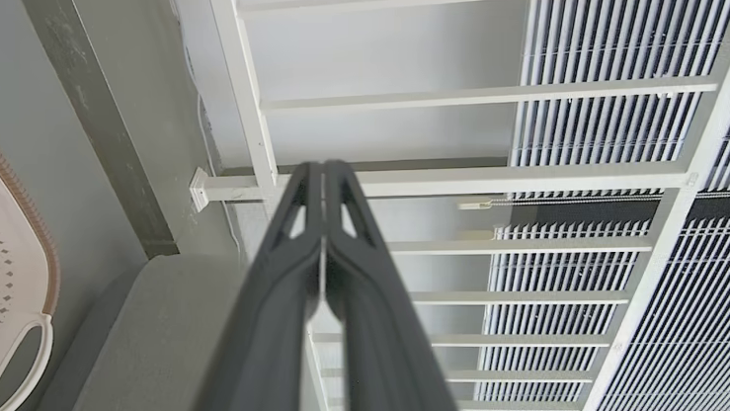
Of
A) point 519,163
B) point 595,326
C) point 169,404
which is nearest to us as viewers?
point 169,404

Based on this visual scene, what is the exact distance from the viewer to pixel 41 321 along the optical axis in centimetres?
45.5

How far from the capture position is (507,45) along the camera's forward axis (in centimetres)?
89.7

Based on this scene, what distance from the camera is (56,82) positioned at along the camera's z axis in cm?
65.2

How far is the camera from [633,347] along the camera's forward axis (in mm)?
1424

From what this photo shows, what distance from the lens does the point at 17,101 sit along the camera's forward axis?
0.57 m

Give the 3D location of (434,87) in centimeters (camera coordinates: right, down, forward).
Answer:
(13.5, -23.4, 95.4)

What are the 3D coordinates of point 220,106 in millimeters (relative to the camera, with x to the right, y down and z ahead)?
(-327, -225, 1050)

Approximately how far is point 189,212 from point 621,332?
106.8 centimetres

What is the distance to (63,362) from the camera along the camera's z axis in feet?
2.05

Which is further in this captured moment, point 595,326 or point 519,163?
point 595,326

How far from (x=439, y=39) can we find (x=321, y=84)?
9.40 inches

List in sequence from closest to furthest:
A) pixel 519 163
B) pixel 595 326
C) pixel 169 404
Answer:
pixel 169 404 < pixel 519 163 < pixel 595 326

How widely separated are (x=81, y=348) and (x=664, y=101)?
103.0 cm

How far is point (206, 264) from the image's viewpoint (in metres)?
0.72

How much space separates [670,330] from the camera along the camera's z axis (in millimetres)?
1372

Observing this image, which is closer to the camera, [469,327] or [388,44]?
[388,44]

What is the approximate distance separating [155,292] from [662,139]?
3.073 ft

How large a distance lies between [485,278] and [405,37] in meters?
0.68

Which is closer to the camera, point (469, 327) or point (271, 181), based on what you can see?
point (271, 181)

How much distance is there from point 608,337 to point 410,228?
580mm

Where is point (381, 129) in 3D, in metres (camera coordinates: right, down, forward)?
(0.035, -0.164, 1.042)

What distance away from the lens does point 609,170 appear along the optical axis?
963mm
